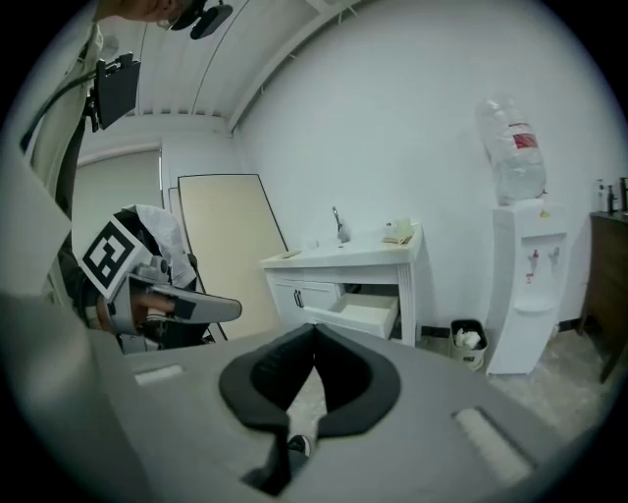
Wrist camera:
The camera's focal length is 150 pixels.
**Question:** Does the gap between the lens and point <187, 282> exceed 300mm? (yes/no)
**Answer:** yes

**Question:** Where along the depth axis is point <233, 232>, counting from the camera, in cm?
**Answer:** The depth of point <233, 232> is 128.4cm.

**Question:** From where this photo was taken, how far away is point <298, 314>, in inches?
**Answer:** From the viewpoint of this photo, point <298, 314> is 37.7in away.

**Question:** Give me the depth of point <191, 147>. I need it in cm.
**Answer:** The distance between the lens and point <191, 147> is 137.3cm.

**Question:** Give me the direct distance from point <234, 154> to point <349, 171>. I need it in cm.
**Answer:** A straight line from point <234, 154> to point <349, 171> would be 184.6cm long.

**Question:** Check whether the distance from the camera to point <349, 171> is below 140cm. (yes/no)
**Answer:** yes

